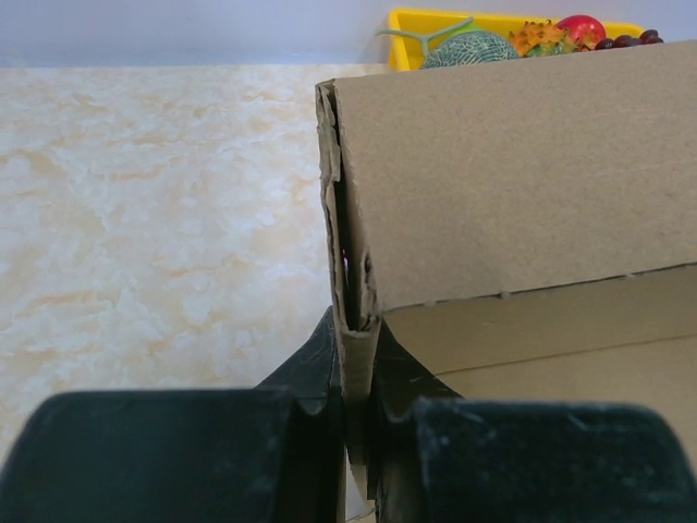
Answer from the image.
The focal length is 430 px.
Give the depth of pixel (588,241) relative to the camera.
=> Depth: 67 mm.
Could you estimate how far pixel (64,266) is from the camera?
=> The depth is 388 mm.
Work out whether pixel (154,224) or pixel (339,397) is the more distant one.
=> Pixel (154,224) is farther.
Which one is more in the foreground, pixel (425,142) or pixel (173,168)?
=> Pixel (425,142) sits closer.
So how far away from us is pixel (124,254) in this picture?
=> That's 402 mm.
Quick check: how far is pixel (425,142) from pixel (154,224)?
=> Best guess: 404 mm.
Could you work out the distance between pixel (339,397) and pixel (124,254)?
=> Roughly 389 mm in a straight line.
